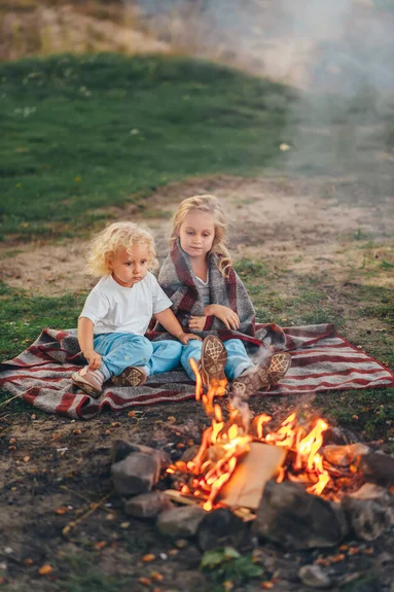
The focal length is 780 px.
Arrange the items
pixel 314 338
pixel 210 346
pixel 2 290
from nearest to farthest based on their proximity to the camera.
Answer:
1. pixel 210 346
2. pixel 314 338
3. pixel 2 290

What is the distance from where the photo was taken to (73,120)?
13.7 m

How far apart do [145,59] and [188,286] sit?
1284 centimetres

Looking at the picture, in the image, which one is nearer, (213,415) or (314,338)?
(213,415)

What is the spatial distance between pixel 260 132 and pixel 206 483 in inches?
439

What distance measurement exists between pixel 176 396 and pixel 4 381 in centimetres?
111

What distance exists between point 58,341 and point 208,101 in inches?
428

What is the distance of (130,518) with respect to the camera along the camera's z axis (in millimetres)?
3466

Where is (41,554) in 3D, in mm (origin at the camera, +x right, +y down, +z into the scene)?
(-638, 1061, 3218)

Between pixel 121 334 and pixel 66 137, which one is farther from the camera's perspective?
pixel 66 137

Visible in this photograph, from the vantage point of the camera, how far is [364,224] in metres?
9.04

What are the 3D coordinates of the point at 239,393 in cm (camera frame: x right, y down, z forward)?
(25, 57, 460)

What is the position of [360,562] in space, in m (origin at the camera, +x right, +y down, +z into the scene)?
(0.65, 1.06, 3.13)

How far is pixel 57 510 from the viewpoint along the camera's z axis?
352 centimetres

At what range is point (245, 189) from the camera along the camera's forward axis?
10.6 m

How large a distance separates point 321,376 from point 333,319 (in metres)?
1.15

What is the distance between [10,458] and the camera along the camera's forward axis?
13.2 feet

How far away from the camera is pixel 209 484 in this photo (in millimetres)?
3594

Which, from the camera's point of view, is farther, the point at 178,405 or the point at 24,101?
the point at 24,101

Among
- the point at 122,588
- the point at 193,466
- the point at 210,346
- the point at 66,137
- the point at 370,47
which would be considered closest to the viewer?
the point at 122,588

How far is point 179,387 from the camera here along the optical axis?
16.0ft

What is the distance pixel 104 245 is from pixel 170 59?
13.2m

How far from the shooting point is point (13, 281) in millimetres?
7308
